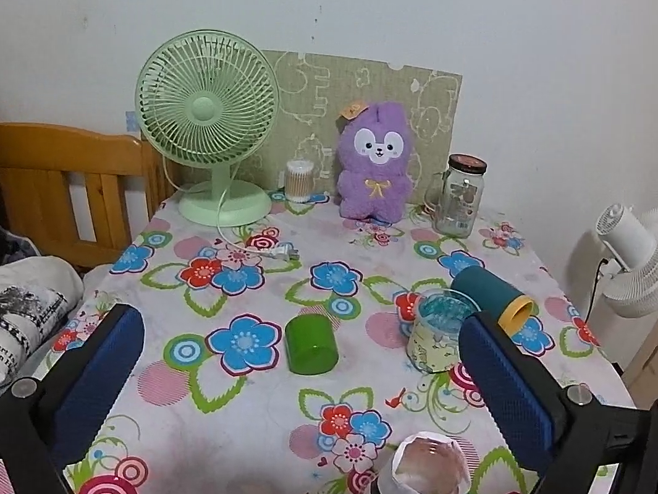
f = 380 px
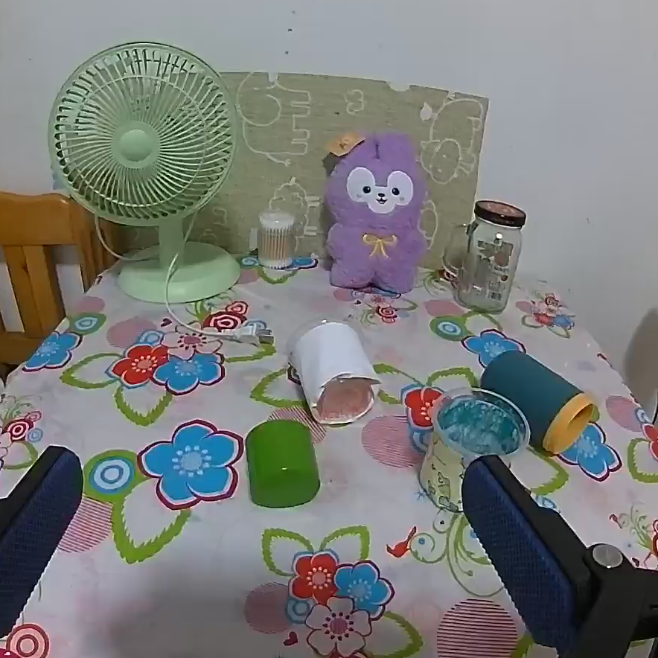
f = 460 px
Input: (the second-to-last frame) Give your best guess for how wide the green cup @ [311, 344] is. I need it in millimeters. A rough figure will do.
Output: 52
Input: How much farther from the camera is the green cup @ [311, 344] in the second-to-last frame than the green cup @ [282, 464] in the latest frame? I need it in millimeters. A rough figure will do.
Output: 54
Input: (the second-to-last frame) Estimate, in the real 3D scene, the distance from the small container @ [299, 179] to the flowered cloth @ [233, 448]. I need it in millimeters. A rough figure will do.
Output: 532
